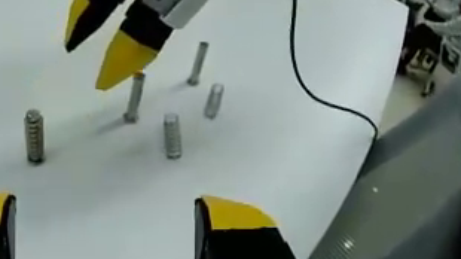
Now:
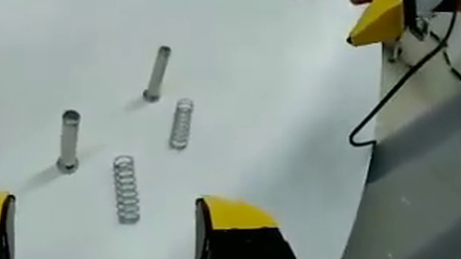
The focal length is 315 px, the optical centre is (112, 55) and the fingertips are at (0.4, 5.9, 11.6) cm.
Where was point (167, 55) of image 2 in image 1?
[205, 49]
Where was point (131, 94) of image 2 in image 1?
[176, 79]
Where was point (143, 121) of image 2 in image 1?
[184, 98]
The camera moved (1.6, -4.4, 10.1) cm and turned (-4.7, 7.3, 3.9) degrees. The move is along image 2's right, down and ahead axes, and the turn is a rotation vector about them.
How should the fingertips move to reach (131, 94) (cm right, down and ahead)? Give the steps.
In image 1: (176, 79)
Lens distortion: small
With the camera's turn undone = (176, 79) rotated by (4.7, -7.3, -3.9) degrees = (136, 50)
Parallax in y = 50 − 94 = -44 px
Pixels from centre = 50 − 55 = -5 px
Depth = (focal length × move down − pixels from centre × move ahead) / parallax = (315 × (-4.4) − (-5) × 10.1) / (-44) = (-1386 − (-50.5)) / (-44) = -1335.5 / (-44) = 30.4 cm
Right of the camera = (x − centre x) × depth / focal length = (131 − 112) × 30.4 / 315 = 1.8 cm
Down from the camera = (y − centre y) × depth / focal length = (94 − 55) × 30.4 / 315 = 3.8 cm
Offset = (right, down, depth) − fingertips = (1.8, 3.8, 30.4) − (0.4, 5.9, 11.6) = (1.4, -2.1, 18.8) cm
Would closing now pinch that exact spot? no
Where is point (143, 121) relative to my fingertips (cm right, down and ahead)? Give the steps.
In image 1: (184, 98)
Lens distortion: small
With the camera's turn undone = (184, 98) rotated by (4.7, -7.3, -3.9) degrees = (144, 68)
Parallax in y = 68 − 121 = -53 px
Pixels from centre = 68 − 55 = 13 px
Depth = (focal length × move down − pixels from centre × move ahead) / parallax = (315 × (-4.4) − 13 × 10.1) / (-53) = (-1386 − 131.3) / (-53) = -1517.3 / (-53) = 28.6 cm
Right of the camera = (x − centre x) × depth / focal length = (143 − 112) × 28.6 / 315 = 2.8 cm
Down from the camera = (y − centre y) × depth / focal length = (121 − 55) × 28.6 / 315 = 6.0 cm
Offset = (right, down, depth) − fingertips = (2.8, 6.0, 28.6) − (0.4, 5.9, 11.6) = (2.4, 0.1, 17.0) cm
Would closing now pinch that exact spot? no
